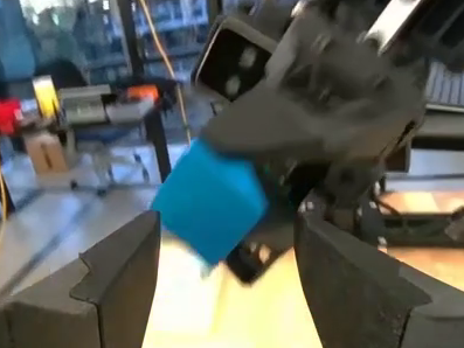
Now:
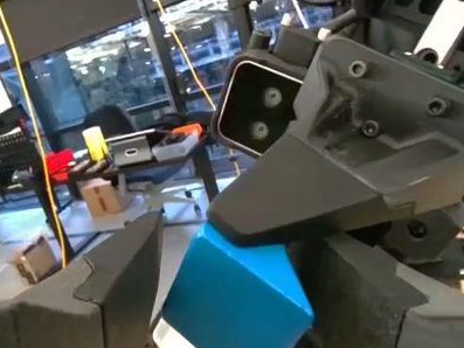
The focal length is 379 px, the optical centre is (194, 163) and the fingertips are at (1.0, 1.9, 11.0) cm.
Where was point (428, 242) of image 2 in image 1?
[352, 187]
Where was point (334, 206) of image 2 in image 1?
[291, 142]
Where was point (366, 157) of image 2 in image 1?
[318, 110]
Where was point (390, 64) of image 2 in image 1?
[347, 43]
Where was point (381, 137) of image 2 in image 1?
[331, 98]
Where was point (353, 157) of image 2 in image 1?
[308, 109]
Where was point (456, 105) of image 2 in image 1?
[389, 81]
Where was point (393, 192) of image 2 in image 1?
[332, 138]
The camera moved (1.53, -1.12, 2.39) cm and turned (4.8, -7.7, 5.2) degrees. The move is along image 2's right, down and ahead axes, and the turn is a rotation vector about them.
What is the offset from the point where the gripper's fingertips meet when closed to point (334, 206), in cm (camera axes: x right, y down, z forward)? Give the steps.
Same point in image 1: (291, 142)
Lens distortion: small
With the camera's turn undone = (291, 142) rotated by (-4.8, 7.7, -5.2) degrees = (346, 162)
Disparity in y = 162 - 206 = -44 px
Pixels from centre = 162 - 163 = -1 px
Depth = (focal length · move down - pixels from centre · move ahead) / disparity = (379 · (-1.12) - (-1) · 2.39) / (-44) = (-424.48 - (-2.39)) / (-44) = -422.09 / (-44) = 9.6 cm
Right of the camera = (x - centre x) · depth / focal length = (334 - 194) · 9.6 / 379 = 3.5 cm
Down from the camera = (y - centre y) · depth / focal length = (206 - 163) · 9.6 / 379 = 1.1 cm
Offset = (right, down, depth) - fingertips = (3.5, 1.1, 9.6) - (1.0, 1.9, 11.0) = (2.5, -0.8, -1.4) cm
Would the fingertips close on that exact spot? maybe
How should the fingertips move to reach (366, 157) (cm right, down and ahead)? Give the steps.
Same point in image 1: (318, 110)
Lens distortion: small
With the camera's turn undone = (318, 110) rotated by (-4.8, 7.7, -5.2) degrees = (372, 126)
Disparity in y = 126 - 157 = -31 px
Pixels from centre = 126 - 163 = -37 px
Depth = (focal length · move down - pixels from centre · move ahead) / disparity = (379 · (-1.12) - (-37) · 2.39) / (-31) = (-424.48 - (-88.43)) / (-31) = -336.05 / (-31) = 10.8 cm
Right of the camera = (x - centre x) · depth / focal length = (366 - 194) · 10.8 / 379 = 4.9 cm
Down from the camera = (y - centre y) · depth / focal length = (157 - 163) · 10.8 / 379 = -0.2 cm
Offset = (right, down, depth) - fingertips = (4.9, -0.2, 10.8) - (1.0, 1.9, 11.0) = (3.9, -2.1, -0.2) cm
Would the fingertips close on that exact spot? no
